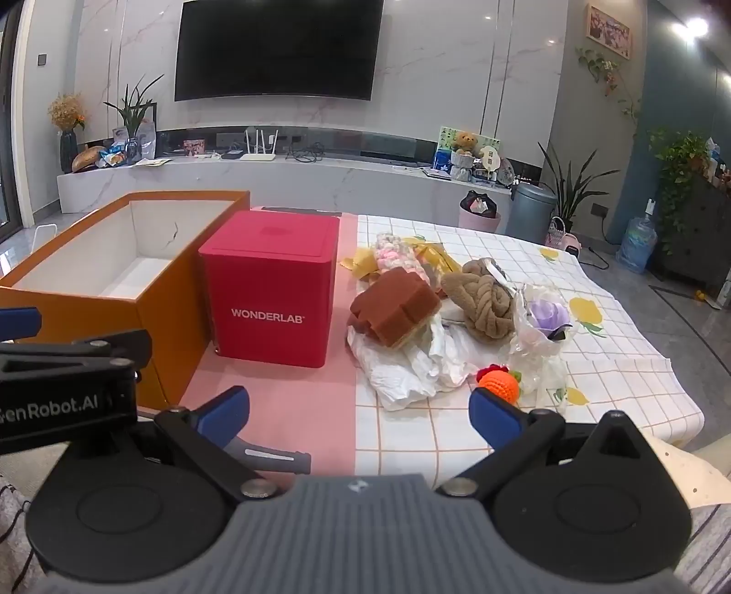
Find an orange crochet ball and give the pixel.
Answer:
(501, 386)

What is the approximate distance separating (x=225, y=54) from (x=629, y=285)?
2.777 meters

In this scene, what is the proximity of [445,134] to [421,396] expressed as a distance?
1.875 metres

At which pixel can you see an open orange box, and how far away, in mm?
[174, 320], 254 mm

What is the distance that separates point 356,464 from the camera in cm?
24.7

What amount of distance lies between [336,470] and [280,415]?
0.070 metres

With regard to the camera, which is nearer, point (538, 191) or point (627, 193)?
point (538, 191)

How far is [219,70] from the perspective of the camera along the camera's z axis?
4.768 ft

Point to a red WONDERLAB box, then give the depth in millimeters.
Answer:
(273, 292), 281 millimeters

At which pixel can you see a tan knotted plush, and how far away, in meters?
(484, 301), 0.362 meters

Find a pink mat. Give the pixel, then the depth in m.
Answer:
[291,401], 0.290 m

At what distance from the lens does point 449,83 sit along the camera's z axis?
5.226 feet

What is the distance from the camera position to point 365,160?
185.5 centimetres

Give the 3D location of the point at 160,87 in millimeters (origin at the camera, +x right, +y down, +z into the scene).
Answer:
(-1258, -1386, 1538)

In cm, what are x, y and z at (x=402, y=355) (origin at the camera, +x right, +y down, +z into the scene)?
(3.9, 4.4, 31.9)

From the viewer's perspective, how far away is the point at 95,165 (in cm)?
161.9

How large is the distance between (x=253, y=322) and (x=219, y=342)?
48 mm

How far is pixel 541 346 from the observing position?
27.7 cm

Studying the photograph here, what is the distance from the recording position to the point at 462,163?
1.727 m

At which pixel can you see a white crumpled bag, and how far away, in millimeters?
[406,365], 312 millimeters

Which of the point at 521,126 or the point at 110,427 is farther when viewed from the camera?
the point at 521,126

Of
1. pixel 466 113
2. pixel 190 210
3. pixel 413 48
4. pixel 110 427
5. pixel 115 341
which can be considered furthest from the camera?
pixel 466 113

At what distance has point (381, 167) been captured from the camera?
5.743 ft
